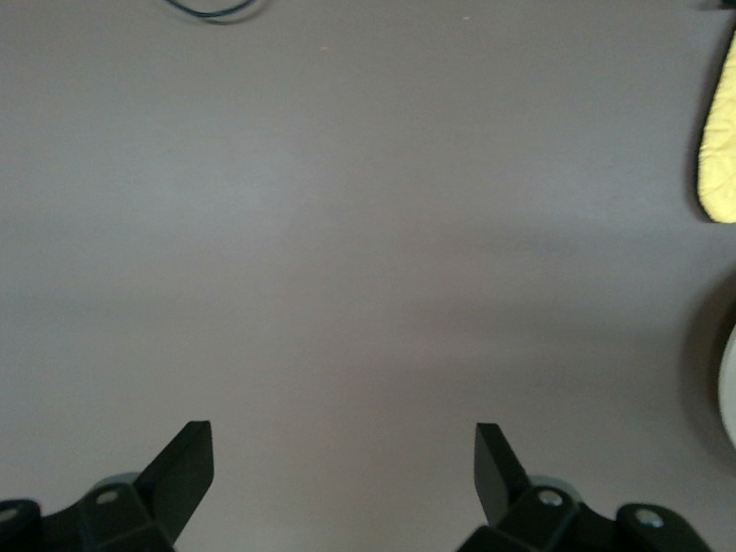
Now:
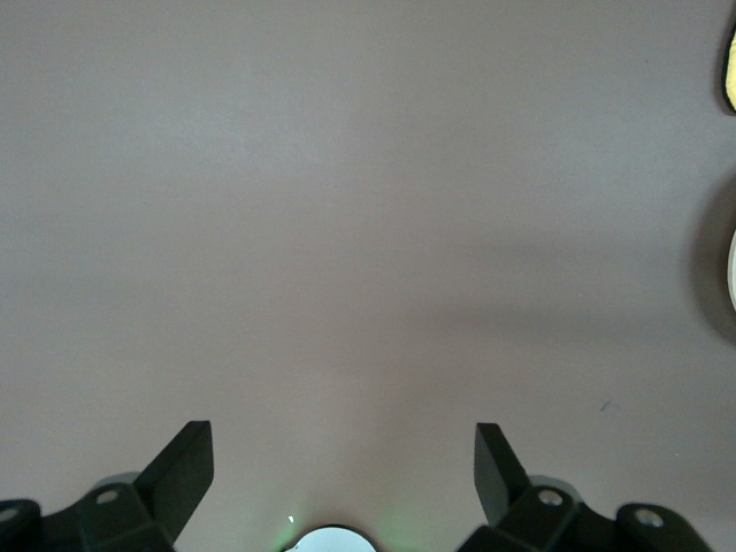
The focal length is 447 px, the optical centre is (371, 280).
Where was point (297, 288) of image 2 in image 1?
[230, 426]
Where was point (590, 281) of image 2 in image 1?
[566, 407]
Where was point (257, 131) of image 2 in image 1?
[177, 254]
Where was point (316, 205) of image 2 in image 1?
[248, 333]
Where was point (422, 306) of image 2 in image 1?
[375, 442]
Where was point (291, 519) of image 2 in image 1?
out of view
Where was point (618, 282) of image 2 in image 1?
[597, 407]
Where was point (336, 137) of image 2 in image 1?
[267, 258]
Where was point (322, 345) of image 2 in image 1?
[262, 490]
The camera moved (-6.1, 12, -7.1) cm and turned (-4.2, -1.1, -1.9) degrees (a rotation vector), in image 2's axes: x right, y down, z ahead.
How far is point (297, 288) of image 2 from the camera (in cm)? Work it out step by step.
Match in image 1: (230, 426)
Lens distortion: small
Without the rotation = (230, 426) rotated by (4.2, 1.1, 1.9) degrees = (238, 385)
Parallax in y = 385 - 288 = 97 px
Pixels from centre = 385 - 280 = 105 px
Depth = (focal length * move down - pixels from centre * move ahead) / parallax = (447 * 12 - 105 * (-7.1)) / 97 = (5364 - (-745.5)) / 97 = 6109.5 / 97 = 63.0 cm
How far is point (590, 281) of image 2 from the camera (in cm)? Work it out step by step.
Match in image 1: (566, 407)
Lens distortion: small
Without the rotation = (566, 407) rotated by (4.2, 1.1, 1.9) degrees = (569, 380)
Parallax in y = 380 - 281 = 99 px
Pixels from centre = 380 - 280 = 100 px
Depth = (focal length * move down - pixels from centre * move ahead) / parallax = (447 * 12 - 100 * (-7.1)) / 99 = (5364 - (-710)) / 99 = 6074 / 99 = 61.4 cm
